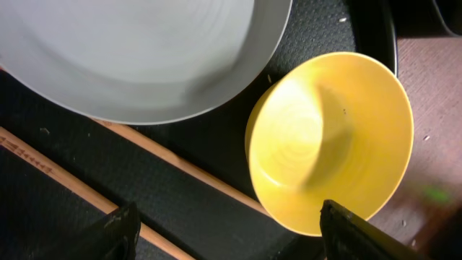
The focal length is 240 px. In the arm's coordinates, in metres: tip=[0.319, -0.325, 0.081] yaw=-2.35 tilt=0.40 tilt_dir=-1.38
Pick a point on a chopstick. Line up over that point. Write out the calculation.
Chopstick: at (11, 143)
Where the gripper would land: (203, 160)
Offset right in the image ≈ -0.118 m
Offset up in the image ≈ 0.018 m
Image right, in the arm's axes = (cos(yaw), sin(yaw)) = (cos(-2.35), sin(-2.35)) = (-0.703, -0.711)
Image up, in the arm's axes = (-sin(yaw), cos(yaw)) = (0.711, -0.703)
Move = offset right × image right + offset up × image up = -0.118 × (-0.703, -0.711) + 0.018 × (0.711, -0.703) = (0.096, 0.071) m
Target = tip + move = (0.319, -0.325) + (0.096, 0.071) = (0.415, -0.254) m
Length of the move = √(0.096² + 0.071²) = 0.119 m
Lined up before the move (within 0.02 m)? 0.119 ≥ 0.02, so no
